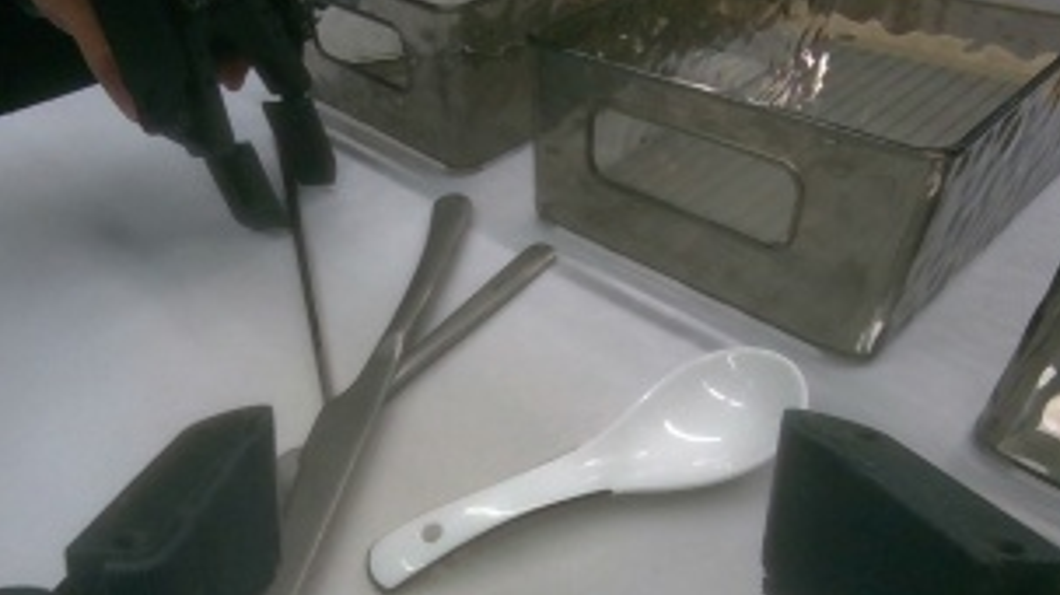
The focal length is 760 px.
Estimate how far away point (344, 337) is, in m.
0.288
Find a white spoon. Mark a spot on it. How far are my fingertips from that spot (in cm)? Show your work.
Where the fingertips would meet: pixel (513, 447), depth ≈ 11.2 cm
White spoon: pixel (694, 435), depth ≈ 23.4 cm
Ahead = object depth − fingertip depth = 23.4 − 11.2 = 12.2 cm
Right of the fingertips ≈ 6.5 cm
Down from the fingertips ≈ 0.4 cm
Distance = √(ahead² + right² + down²) = √(12.2² + 6.5² + 0.4²) = 13.8 cm
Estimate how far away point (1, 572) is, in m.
0.225
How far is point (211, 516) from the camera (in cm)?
7.8
